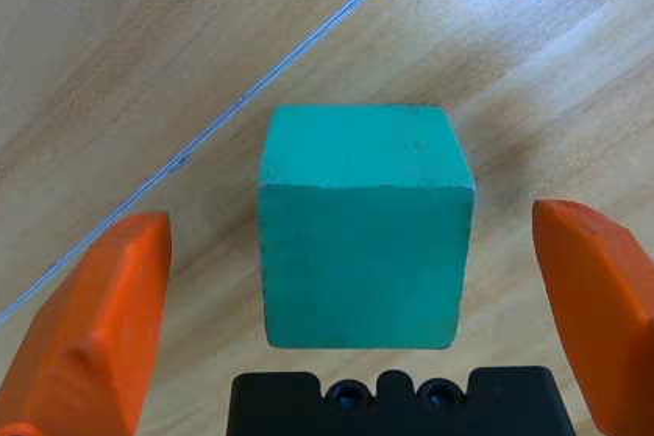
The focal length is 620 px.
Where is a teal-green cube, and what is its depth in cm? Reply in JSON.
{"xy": [366, 222], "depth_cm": 11.9}
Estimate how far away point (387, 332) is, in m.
0.131
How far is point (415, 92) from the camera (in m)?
0.145
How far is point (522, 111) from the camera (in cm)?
14.7
